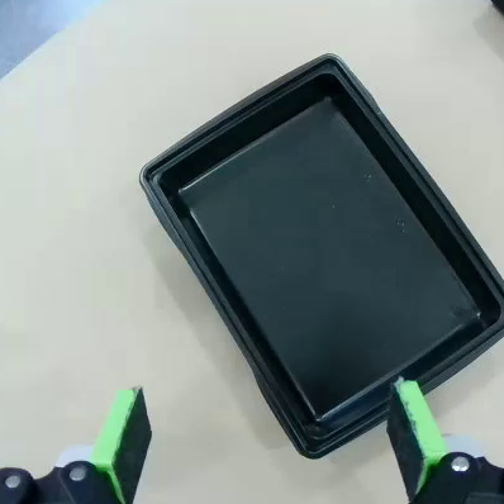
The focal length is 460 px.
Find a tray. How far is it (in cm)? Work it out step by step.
Location: (348, 283)
Endpoints: (223, 318), (432, 182)
Apparent size = √((432 - 223)² + (318 - 182)²) = 249 px
Physical size ≈ 13.4 cm
Distance from the camera = focal length · physical size / apparent size = 460 · 13.4 / 249 = 24.8 cm
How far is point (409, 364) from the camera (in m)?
0.246
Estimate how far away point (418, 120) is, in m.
0.274
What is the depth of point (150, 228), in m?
0.284
